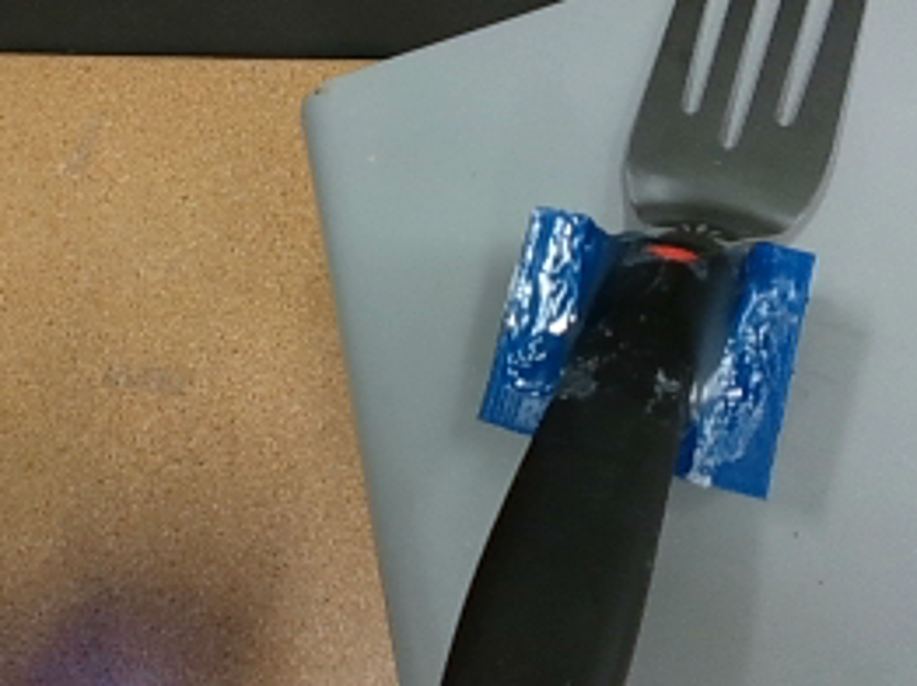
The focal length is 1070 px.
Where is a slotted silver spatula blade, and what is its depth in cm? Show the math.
Pixel: (736, 127)
Edges: (661, 52), (845, 92)
Size in the image = √((845 − 661)² + (92 − 52)²) = 188 px
True size ≈ 4.0 cm
Depth = focal length × true size / size in the image = 1070 × 4.0 / 188 = 22.8 cm
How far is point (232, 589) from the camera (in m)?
0.487
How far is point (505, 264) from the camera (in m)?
0.243
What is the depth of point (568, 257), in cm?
19.8
